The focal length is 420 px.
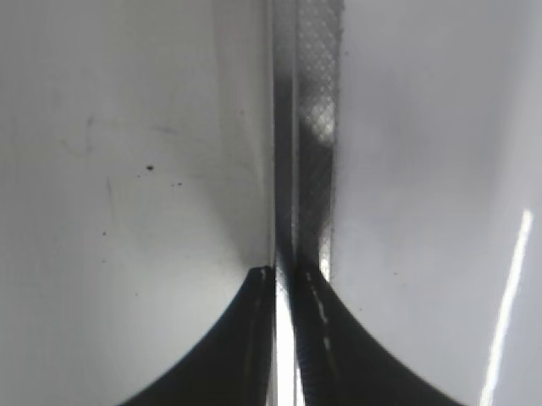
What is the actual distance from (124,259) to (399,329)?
86 mm

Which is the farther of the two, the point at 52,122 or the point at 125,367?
the point at 125,367

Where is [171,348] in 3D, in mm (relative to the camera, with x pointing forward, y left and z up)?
(132, 31, -50)

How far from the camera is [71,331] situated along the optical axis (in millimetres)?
127

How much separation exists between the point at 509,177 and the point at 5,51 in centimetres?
13.3

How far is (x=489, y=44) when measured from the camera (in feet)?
0.331

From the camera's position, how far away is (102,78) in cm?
10.3

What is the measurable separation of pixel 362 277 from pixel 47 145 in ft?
0.303

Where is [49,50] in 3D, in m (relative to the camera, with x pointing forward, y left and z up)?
(0.100, 0.053, 0.033)

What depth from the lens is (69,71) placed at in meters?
0.101

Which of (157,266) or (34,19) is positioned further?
(157,266)

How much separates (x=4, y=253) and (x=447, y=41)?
12.9 centimetres

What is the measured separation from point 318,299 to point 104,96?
0.072 meters

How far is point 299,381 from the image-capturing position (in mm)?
132

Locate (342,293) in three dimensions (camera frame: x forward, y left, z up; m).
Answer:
(0.123, -0.021, -0.031)

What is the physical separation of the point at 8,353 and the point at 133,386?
0.129 feet

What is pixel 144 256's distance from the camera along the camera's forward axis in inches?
4.72

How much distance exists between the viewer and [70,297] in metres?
0.123

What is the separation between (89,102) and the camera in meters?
0.104

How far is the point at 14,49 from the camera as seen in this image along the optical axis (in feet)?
0.326
